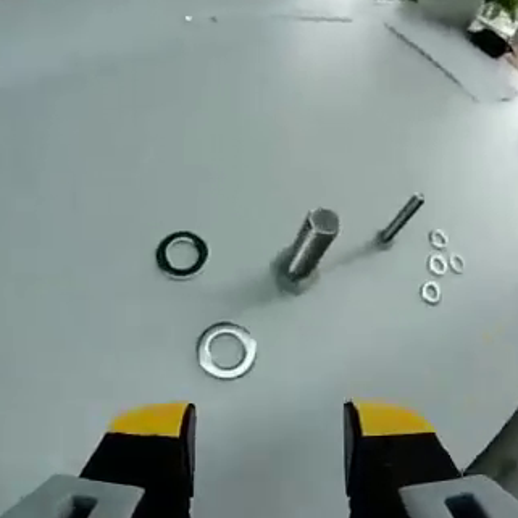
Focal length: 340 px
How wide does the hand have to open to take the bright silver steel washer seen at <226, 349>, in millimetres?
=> 38
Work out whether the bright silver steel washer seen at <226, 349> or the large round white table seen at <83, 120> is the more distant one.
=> large round white table
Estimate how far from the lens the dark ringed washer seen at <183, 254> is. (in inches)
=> 9.7
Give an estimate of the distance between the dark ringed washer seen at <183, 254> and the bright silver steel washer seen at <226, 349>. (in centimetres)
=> 7.6
